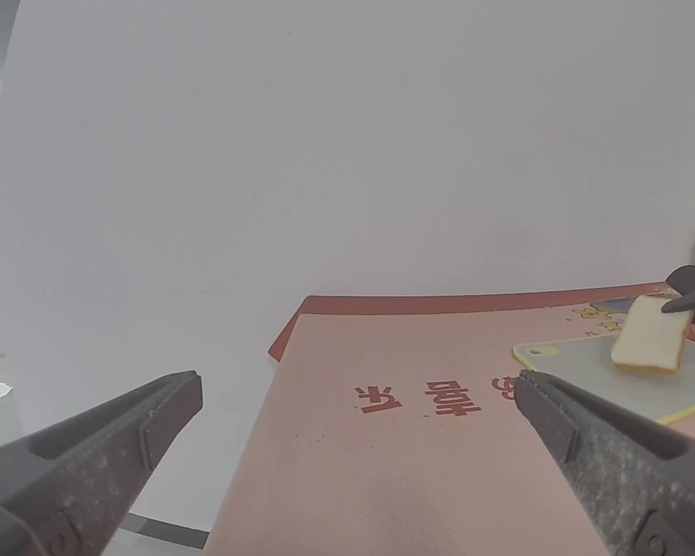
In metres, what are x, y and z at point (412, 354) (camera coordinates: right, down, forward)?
(0.073, 0.088, 0.389)

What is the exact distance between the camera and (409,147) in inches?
23.89

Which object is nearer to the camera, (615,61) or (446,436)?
(446,436)

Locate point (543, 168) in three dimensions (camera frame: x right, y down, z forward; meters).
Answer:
(0.406, -0.212, 0.618)

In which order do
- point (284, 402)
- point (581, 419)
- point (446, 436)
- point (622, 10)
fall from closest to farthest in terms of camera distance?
point (581, 419), point (446, 436), point (284, 402), point (622, 10)

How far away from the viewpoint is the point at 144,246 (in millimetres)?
638

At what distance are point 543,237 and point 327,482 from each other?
0.644 metres

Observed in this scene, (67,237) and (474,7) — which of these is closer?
(474,7)

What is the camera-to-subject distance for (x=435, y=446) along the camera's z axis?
237 mm

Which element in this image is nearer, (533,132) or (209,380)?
(533,132)

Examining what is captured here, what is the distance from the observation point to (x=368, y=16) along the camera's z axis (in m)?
0.546

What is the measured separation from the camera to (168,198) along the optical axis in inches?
24.31

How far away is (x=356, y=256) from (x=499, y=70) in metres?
0.482

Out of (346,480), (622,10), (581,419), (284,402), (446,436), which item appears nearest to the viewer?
(581,419)

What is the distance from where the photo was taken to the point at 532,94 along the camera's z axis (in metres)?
0.583

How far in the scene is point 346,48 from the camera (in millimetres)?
562

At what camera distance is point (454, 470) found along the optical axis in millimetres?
212

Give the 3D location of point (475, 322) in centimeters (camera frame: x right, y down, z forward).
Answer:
(18.3, 6.8, 48.0)

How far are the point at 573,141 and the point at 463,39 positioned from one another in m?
0.323

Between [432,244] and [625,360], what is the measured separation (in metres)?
0.400

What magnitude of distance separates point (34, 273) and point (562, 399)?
989 millimetres

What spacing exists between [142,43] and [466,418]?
0.845m

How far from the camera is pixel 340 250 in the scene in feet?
2.126
